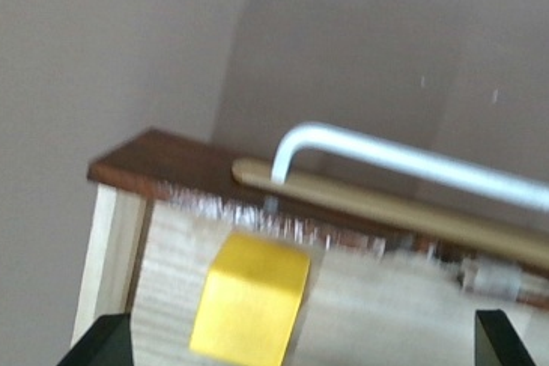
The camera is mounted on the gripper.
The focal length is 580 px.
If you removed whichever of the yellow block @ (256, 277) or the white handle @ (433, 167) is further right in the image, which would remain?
the yellow block
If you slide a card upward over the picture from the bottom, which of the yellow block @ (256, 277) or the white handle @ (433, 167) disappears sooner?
the yellow block
